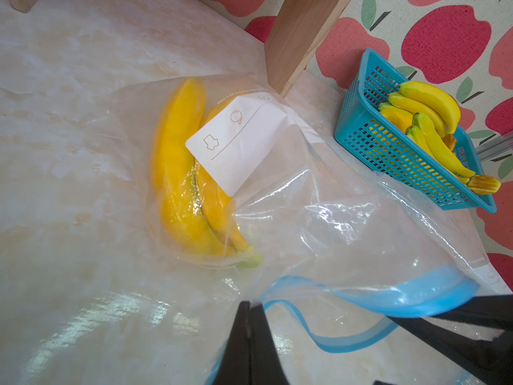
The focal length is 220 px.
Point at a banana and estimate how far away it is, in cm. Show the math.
Location: (416, 90)
Endpoints: (409, 81), (458, 123)
Span in pixels = √((458 - 409)² + (123 - 81)²) = 65 px
Actual span ≈ 14.1 cm
Depth = focal length × actual span / span in pixels = 220 × 14.1 / 65 = 47.7 cm
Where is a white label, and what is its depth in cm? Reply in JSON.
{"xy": [232, 143], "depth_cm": 16.0}
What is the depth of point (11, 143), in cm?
21.3
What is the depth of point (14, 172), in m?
0.204
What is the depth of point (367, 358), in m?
0.280
